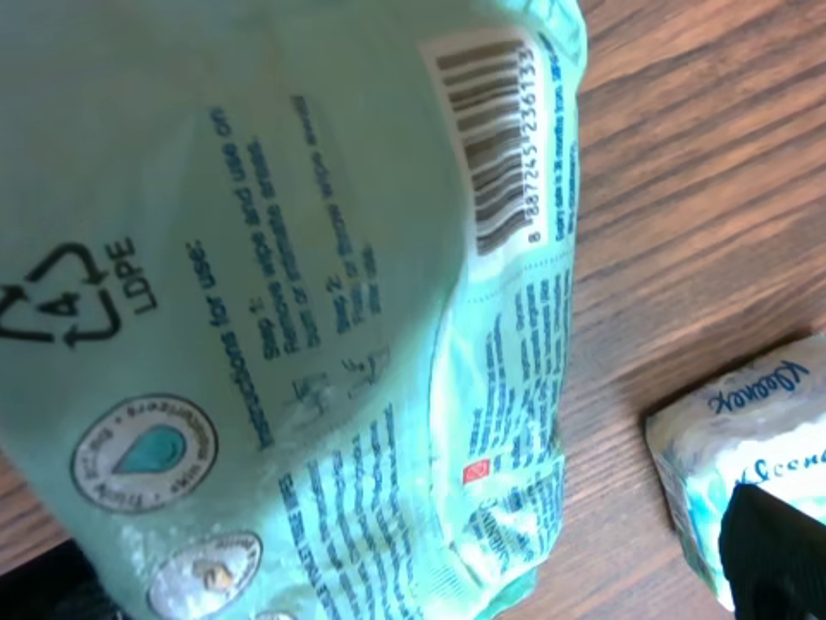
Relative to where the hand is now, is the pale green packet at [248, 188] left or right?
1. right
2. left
2
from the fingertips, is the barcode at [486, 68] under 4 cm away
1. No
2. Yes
1
